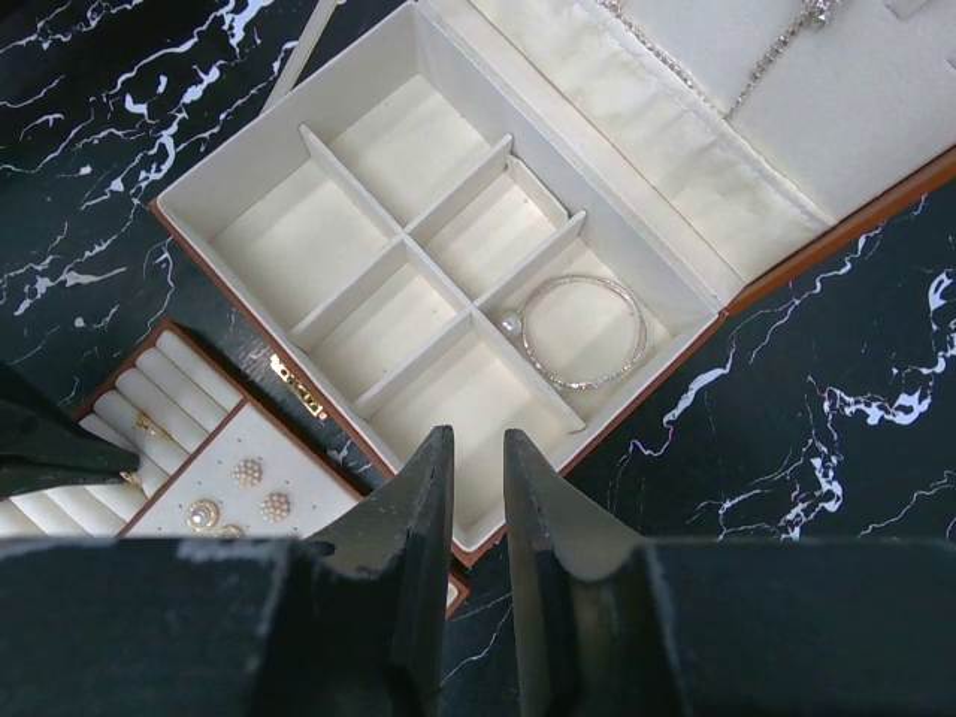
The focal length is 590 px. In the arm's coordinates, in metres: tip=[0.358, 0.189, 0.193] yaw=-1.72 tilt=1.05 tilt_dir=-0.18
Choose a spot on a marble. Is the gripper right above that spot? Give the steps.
Marble: at (804, 426)
Going straight down, the gripper lands at: (464, 457)
Gap right in the picture ≈ 0.197 m
Gap up in the picture ≈ 0.015 m
Picture right, in the arm's axes = (cos(yaw), sin(yaw)) = (cos(-1.72), sin(-1.72)) = (-0.149, -0.989)
Picture up, in the arm's axes = (-sin(yaw), cos(yaw)) = (0.989, -0.149)
Move = gap right × picture right + gap up × picture up = 0.197 × (-0.149, -0.989) + 0.015 × (0.989, -0.149) = (-0.015, -0.197) m
Goal = tip + move = (0.358, 0.189) + (-0.015, -0.197) = (0.343, -0.008) m
Distance to move = √((-0.015)² + (-0.197)²) = 0.198 m
Lined up (within 0.02 m)? 0.198 ≥ 0.02, so no
